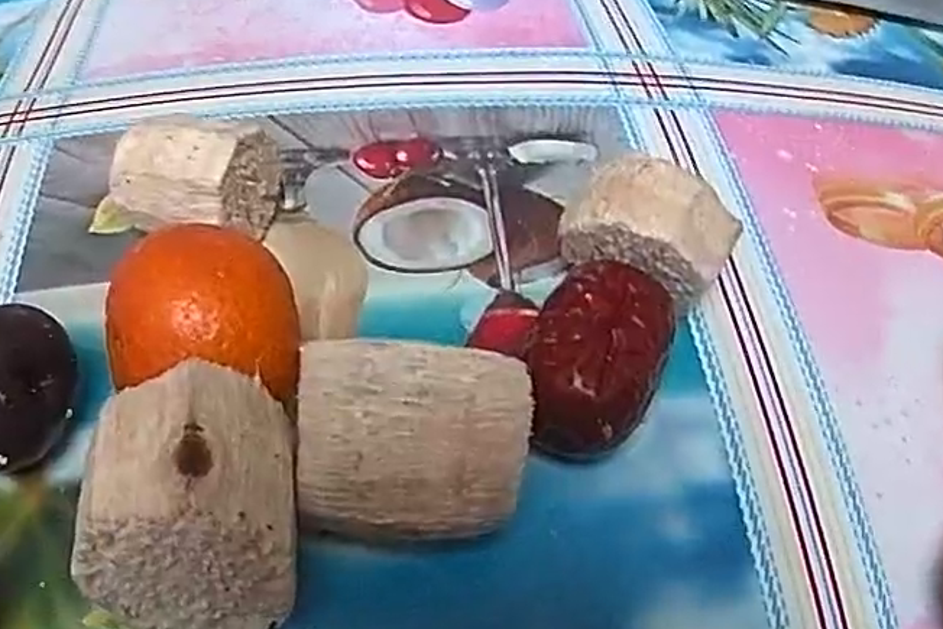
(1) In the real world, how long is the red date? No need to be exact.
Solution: 31 millimeters
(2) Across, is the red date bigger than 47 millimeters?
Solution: nope
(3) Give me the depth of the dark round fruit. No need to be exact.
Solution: 124 millimeters
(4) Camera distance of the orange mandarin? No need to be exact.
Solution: 116 millimeters
